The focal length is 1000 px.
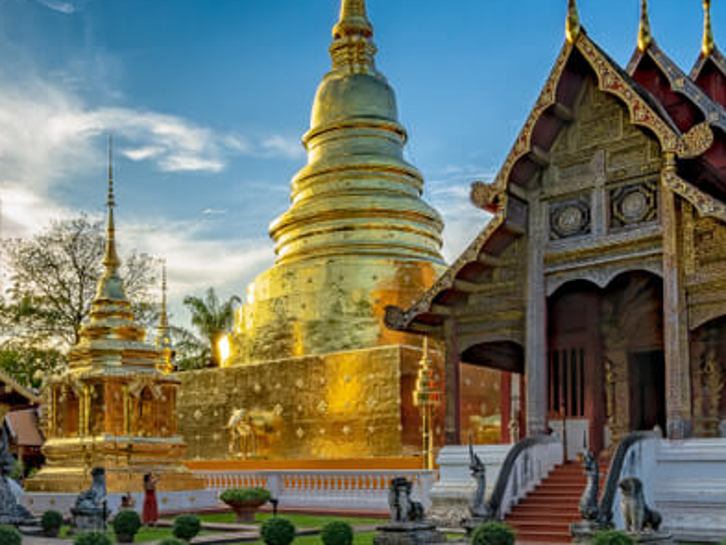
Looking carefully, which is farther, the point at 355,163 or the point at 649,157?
the point at 355,163

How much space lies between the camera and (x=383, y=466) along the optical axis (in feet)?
86.3

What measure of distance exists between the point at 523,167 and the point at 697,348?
4478mm

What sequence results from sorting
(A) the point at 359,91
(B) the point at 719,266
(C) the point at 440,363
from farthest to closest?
(A) the point at 359,91 > (C) the point at 440,363 > (B) the point at 719,266

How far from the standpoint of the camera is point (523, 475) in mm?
17078

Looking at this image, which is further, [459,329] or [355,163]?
[355,163]

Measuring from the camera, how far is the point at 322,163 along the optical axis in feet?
106

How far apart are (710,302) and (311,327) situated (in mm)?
15181

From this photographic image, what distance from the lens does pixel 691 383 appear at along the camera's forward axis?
1735 cm

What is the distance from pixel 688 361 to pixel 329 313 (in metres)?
14.6

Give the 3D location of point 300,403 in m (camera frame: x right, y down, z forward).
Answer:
(-1.89, 3.81, 28.96)

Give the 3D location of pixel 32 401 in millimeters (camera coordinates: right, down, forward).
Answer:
(-6476, 2524, 18990)

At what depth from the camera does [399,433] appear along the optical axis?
27164 mm

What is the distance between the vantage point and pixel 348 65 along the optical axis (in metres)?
34.2

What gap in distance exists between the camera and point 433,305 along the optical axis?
1888 centimetres

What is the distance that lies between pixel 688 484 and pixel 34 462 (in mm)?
31446

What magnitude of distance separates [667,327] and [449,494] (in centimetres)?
464

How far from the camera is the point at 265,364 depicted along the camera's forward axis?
1173 inches

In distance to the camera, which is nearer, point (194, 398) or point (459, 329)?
point (459, 329)

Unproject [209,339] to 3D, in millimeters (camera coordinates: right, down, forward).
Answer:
(-6860, 2943, 43738)

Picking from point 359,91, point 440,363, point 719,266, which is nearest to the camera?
point 719,266

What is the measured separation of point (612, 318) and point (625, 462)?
4225mm

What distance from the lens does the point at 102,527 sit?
16.6m
